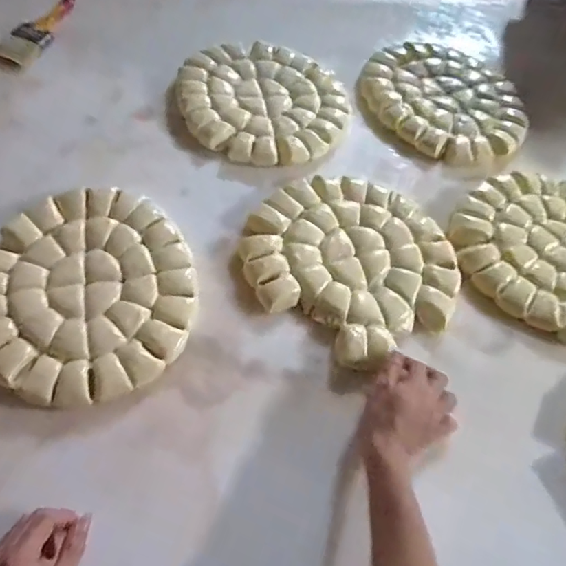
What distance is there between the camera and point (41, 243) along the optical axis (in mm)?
590

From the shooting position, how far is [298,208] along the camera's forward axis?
67.0 centimetres

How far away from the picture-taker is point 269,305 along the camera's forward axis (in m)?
0.607

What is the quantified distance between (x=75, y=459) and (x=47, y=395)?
74 millimetres

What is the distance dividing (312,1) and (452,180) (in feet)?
1.448

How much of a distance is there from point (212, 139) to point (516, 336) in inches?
19.95

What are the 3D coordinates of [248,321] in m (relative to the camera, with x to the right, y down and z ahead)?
(-0.043, 0.047, 0.597)

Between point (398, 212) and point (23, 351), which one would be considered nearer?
point (23, 351)

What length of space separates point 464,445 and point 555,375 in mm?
152

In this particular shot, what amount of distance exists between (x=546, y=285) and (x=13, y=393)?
0.660m

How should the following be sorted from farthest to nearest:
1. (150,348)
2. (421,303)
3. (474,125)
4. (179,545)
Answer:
(474,125)
(421,303)
(150,348)
(179,545)

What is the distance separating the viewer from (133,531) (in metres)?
0.488

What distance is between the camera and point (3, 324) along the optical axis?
53.2cm

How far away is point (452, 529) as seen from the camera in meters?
0.530

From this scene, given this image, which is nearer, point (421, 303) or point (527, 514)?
point (527, 514)

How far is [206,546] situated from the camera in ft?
1.608

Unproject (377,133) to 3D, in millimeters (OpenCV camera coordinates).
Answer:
(154, -245, 771)

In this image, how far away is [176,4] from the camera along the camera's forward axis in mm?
815

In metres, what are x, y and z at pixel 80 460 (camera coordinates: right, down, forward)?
(-0.213, 0.185, 0.505)

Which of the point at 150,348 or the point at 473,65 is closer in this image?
the point at 150,348

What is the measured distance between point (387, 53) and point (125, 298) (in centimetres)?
64.6

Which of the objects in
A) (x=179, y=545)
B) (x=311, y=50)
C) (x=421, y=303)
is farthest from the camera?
(x=311, y=50)

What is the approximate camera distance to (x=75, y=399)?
0.518m
